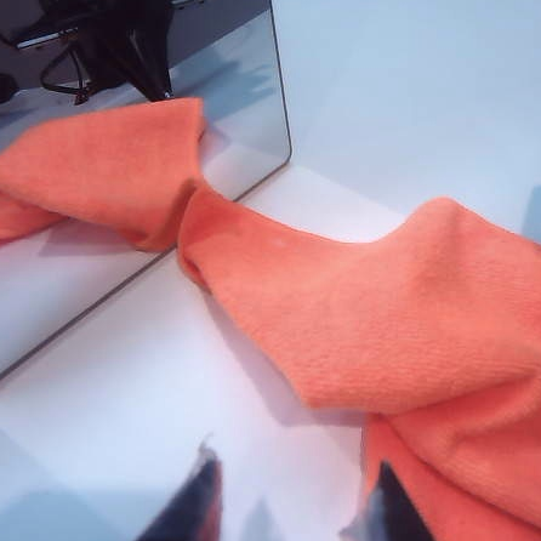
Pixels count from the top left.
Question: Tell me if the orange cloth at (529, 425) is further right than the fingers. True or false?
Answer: True.

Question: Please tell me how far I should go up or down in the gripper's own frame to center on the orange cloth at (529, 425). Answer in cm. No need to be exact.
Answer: Shift 9 cm down.

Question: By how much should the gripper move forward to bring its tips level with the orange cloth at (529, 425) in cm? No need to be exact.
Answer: About 11 cm along the axis.

